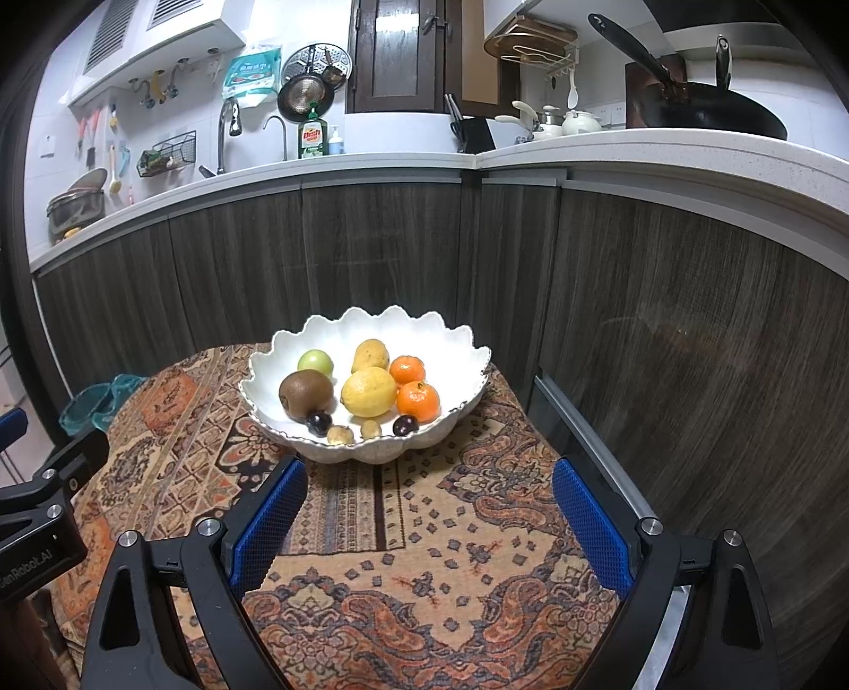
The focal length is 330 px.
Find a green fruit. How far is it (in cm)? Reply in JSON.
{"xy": [314, 361], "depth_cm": 38.6}
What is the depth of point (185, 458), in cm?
28.6
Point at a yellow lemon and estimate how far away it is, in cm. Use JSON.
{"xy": [369, 391], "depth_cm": 33.1}
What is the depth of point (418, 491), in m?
0.280
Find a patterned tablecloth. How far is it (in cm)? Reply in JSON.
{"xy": [425, 557], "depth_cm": 22.3}
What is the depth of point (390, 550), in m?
0.228
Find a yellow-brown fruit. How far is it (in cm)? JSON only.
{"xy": [370, 355], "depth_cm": 41.4}
